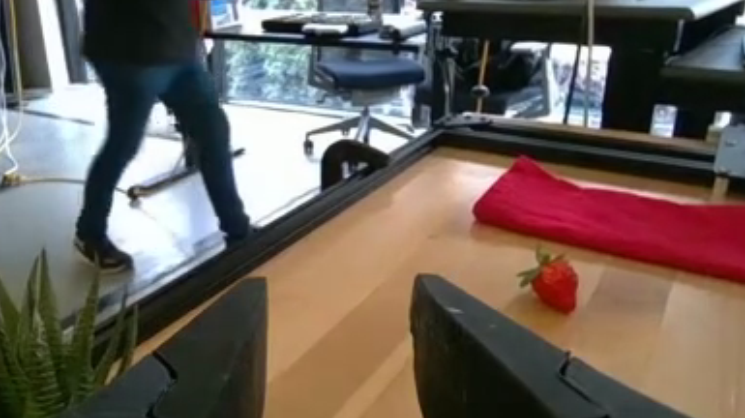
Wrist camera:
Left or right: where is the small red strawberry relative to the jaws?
right
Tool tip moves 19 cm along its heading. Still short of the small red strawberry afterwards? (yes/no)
yes
